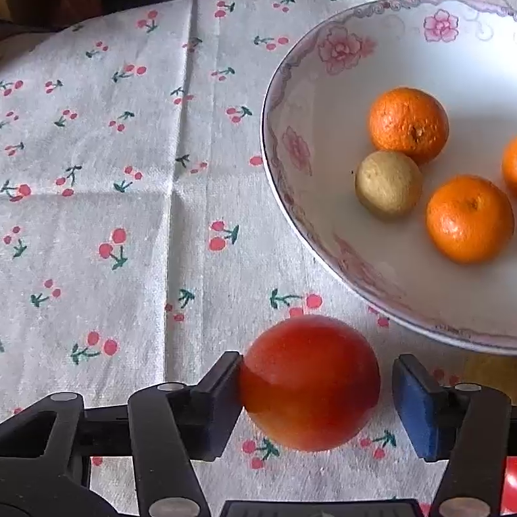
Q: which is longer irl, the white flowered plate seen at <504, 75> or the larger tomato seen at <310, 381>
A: white flowered plate
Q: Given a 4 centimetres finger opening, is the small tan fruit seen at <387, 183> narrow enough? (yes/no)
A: Yes
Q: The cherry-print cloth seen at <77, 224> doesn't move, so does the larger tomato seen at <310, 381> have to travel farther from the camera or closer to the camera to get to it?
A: farther
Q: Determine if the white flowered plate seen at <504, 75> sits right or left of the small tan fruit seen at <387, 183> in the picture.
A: right
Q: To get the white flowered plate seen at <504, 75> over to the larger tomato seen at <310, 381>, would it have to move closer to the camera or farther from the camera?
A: closer
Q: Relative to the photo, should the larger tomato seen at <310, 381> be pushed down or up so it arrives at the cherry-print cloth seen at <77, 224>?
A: up
